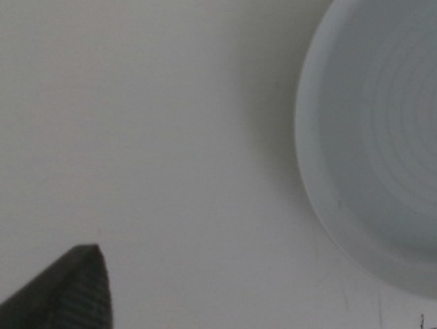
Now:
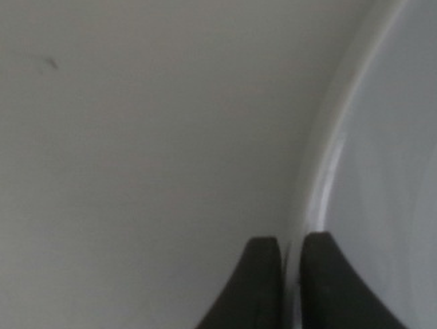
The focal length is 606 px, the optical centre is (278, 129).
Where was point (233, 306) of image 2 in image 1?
on the gripper
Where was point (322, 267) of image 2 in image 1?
on the gripper
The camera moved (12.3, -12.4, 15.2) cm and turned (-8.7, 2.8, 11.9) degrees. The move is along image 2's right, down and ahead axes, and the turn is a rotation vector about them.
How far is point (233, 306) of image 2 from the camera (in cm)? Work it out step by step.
Same point in image 1: it moves with the camera, so can't triangulate
Depth ≈ 9.0 cm
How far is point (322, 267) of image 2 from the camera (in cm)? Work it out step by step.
Same point in image 1: it moves with the camera, so can't triangulate
Depth ≈ 10.2 cm
